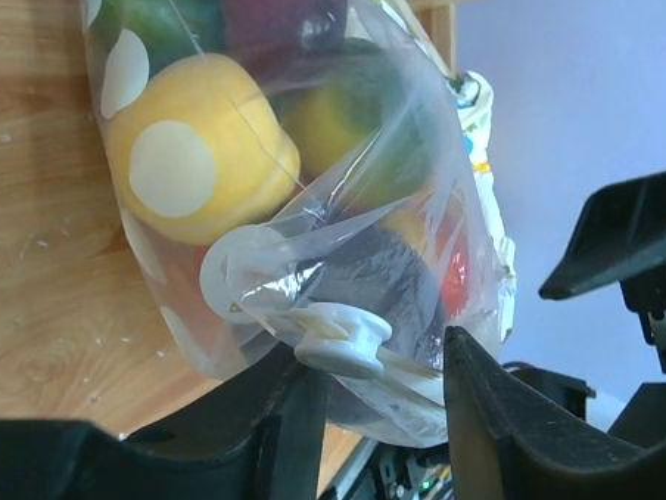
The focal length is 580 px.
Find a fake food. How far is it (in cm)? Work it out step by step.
Location: (195, 152)
Opposite edges: (121, 198), (272, 110)
Span in the image = sqrt((272 - 121)^2 + (198 - 110)^2) = 175 px
Physical span: about 5.5 cm
Depth = focal length * physical span / span in the image = 580 * 5.5 / 175 = 18.2 cm
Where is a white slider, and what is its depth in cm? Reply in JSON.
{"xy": [342, 329], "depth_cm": 12.9}
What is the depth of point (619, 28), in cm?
66.4
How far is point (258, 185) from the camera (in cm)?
17.9
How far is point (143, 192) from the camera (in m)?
0.177
